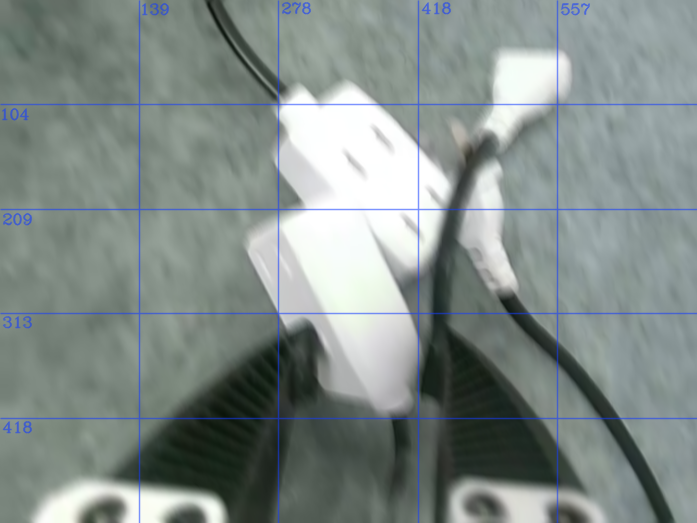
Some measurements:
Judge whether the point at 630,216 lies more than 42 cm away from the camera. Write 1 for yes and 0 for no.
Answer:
0
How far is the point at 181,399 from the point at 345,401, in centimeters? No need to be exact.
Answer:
4
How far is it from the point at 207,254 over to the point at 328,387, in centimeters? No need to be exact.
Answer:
5
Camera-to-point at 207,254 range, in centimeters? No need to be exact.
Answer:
13
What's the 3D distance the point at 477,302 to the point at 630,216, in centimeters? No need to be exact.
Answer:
8
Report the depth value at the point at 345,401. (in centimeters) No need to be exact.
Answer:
14
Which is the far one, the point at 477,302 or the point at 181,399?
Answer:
point at 477,302
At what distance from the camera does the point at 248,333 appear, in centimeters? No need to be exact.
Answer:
13
